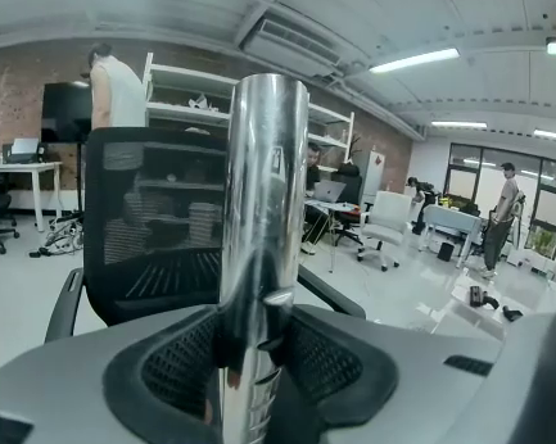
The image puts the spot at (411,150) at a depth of 5.7 m.
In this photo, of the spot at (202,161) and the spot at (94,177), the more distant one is the spot at (202,161).
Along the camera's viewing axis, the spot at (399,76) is 2.9 m out.
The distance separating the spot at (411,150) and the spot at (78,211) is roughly 8.3 m.
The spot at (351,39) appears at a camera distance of 2.1 m.
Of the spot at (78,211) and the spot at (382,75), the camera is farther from the spot at (382,75).
